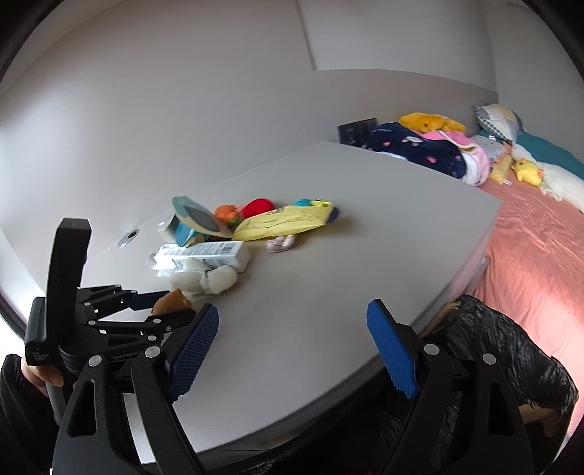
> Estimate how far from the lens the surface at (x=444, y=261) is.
approximately 198 mm
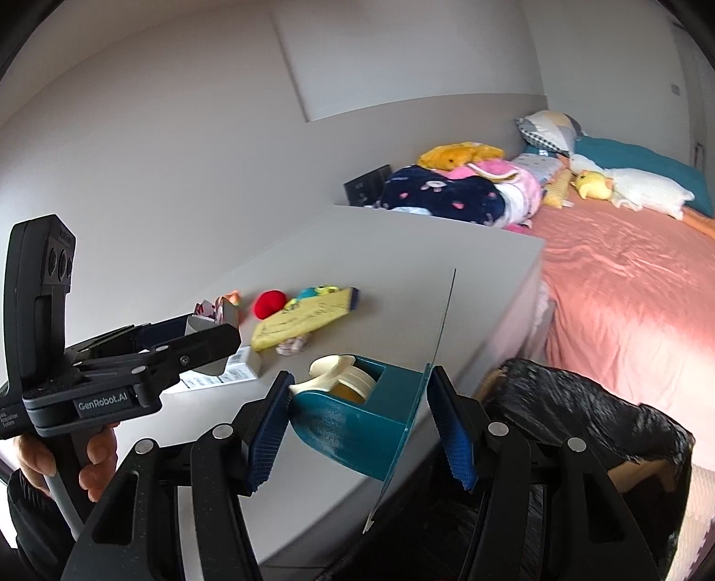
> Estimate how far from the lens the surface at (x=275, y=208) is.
approximately 587 mm
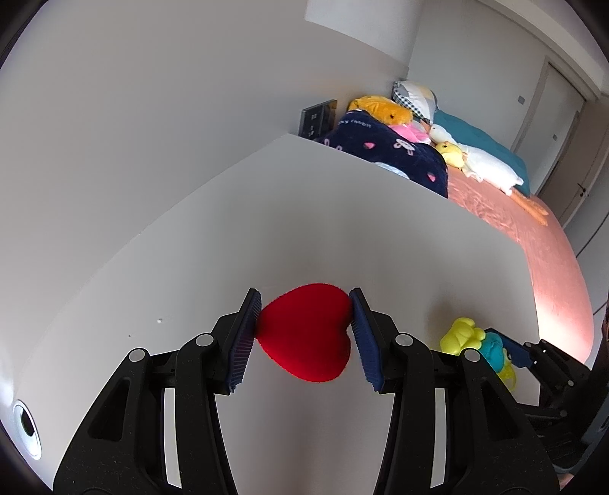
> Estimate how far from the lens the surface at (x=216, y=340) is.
approximately 75 mm
